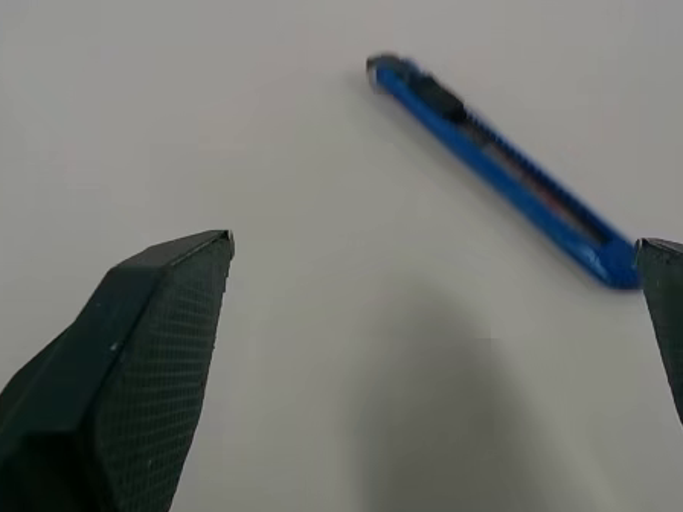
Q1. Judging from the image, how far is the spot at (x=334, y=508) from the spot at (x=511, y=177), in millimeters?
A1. roughly 93 millimetres

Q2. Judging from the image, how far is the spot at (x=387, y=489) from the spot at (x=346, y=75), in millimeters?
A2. roughly 141 millimetres

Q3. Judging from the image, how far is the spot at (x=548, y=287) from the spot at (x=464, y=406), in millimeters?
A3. roughly 37 millimetres

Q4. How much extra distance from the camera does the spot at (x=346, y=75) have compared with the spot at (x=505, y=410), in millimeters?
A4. roughly 89 millimetres

